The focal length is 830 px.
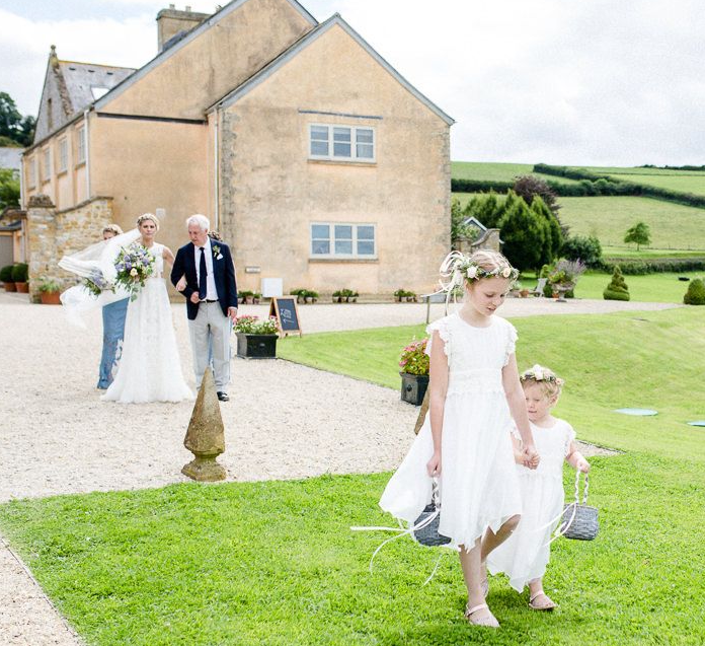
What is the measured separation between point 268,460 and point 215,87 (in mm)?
24106

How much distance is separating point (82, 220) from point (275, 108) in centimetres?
760

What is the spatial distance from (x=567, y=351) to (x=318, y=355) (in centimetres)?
632

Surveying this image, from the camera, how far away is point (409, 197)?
101ft

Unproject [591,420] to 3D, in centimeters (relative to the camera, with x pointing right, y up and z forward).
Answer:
(345, -141, 1198)

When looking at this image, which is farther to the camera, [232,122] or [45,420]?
[232,122]

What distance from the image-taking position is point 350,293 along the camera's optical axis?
29.8 meters

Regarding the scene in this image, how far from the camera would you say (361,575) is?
4.96m

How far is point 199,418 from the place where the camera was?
701 centimetres

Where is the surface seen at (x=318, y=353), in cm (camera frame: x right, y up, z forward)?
(-69, -62, 1692)

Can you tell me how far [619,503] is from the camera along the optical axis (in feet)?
21.6

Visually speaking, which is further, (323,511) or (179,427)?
(179,427)

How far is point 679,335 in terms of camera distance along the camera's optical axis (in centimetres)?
2298

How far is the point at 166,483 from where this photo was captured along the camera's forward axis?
23.0 ft

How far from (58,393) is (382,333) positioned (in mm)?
9532

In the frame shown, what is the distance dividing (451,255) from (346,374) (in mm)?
9530

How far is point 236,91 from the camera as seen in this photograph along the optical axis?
2809 centimetres

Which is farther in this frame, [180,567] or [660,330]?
[660,330]

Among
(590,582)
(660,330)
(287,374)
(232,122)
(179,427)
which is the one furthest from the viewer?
(232,122)

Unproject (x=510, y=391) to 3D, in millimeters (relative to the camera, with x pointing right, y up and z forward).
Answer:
(819, -358, 4306)

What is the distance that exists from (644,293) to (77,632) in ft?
139

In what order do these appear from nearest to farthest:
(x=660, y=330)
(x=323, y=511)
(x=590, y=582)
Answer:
(x=590, y=582)
(x=323, y=511)
(x=660, y=330)

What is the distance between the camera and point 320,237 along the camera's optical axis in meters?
29.6
